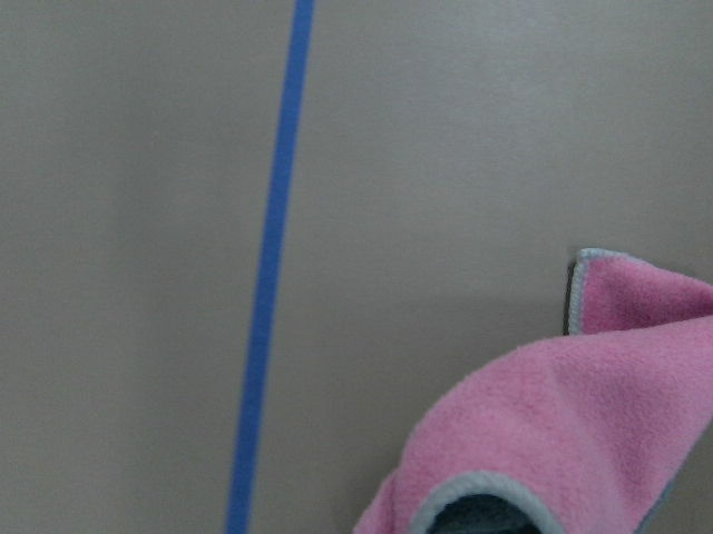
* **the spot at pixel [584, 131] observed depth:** 25.8 centimeters
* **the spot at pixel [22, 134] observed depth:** 24.7 centimeters
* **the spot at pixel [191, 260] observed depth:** 24.0 centimeters
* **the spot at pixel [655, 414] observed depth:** 17.6 centimeters
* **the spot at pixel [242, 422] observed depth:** 22.9 centimeters
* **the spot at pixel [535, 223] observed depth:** 24.9 centimeters
